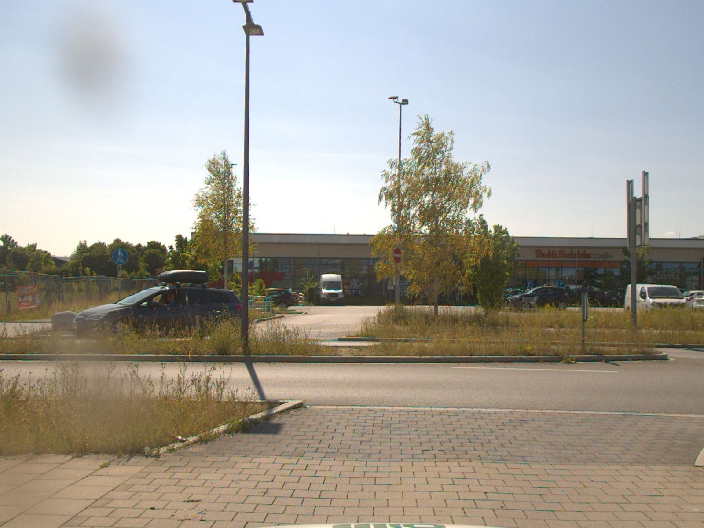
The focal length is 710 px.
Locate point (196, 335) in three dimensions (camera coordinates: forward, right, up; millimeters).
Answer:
(15246, -3334, -1454)

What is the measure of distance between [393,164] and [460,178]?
2.83 m

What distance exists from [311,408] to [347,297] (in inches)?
2338

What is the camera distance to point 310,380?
11664 mm

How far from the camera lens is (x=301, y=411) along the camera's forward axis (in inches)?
348

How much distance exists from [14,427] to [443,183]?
23042 mm

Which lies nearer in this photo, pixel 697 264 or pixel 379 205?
pixel 379 205

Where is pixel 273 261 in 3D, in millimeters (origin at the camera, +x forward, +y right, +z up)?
(73836, -8189, 269)

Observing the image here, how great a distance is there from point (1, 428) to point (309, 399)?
379 cm

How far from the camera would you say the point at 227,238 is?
29399 millimetres

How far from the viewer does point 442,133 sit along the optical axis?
29.8 metres

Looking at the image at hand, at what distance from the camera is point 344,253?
74143 millimetres

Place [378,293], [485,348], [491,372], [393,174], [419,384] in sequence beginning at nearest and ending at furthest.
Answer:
[419,384]
[491,372]
[485,348]
[393,174]
[378,293]

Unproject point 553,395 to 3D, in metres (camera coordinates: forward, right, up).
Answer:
(10.41, 2.95, -1.83)

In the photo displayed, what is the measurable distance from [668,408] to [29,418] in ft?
25.6

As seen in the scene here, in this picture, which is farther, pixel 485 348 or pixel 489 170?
pixel 489 170

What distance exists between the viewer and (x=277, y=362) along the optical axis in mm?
13535

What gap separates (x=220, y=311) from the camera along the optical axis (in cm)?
1553

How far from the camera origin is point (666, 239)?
70909 millimetres

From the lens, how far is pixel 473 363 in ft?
45.2

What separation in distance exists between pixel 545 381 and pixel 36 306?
84.9ft

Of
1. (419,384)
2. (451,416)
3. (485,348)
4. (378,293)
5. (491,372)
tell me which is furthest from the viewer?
(378,293)
